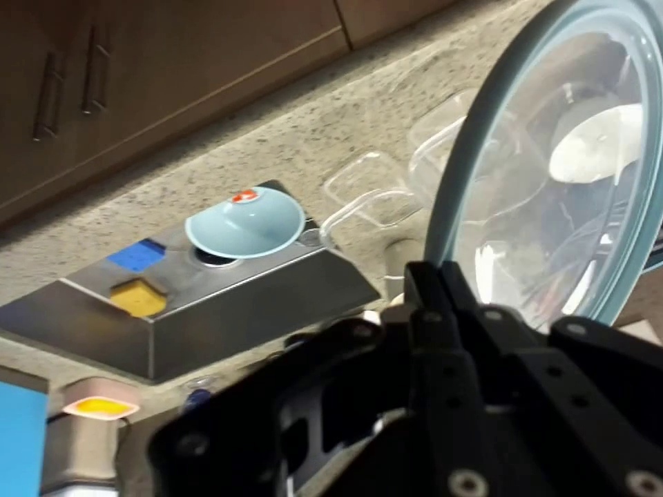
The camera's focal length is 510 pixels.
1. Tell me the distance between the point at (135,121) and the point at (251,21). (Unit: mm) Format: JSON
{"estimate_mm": 198}
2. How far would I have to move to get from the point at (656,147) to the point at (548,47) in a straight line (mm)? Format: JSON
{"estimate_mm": 83}
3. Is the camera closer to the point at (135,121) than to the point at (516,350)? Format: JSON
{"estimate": false}
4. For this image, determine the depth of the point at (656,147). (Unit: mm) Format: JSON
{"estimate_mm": 202}
